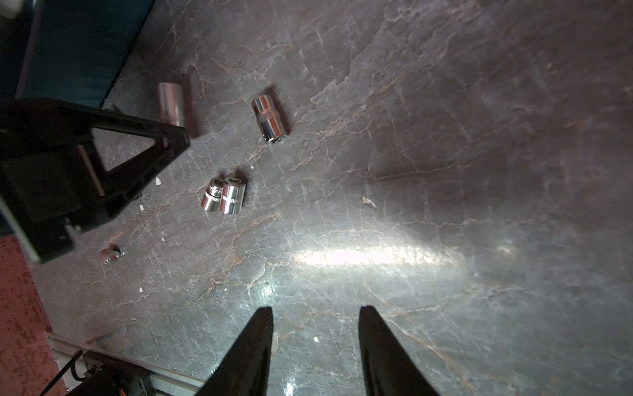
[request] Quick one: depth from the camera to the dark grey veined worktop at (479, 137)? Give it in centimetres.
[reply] Approx. 12.1 cm
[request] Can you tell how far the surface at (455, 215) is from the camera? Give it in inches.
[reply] Approx. 5.2 in
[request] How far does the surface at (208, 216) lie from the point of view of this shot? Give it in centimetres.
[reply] Approx. 21.8 cm
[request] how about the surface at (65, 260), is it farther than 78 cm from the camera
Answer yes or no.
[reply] No
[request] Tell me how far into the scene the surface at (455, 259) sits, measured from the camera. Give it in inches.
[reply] Approx. 5.4 in
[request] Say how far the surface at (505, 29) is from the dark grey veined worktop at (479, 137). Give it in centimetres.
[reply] Approx. 4.8 cm
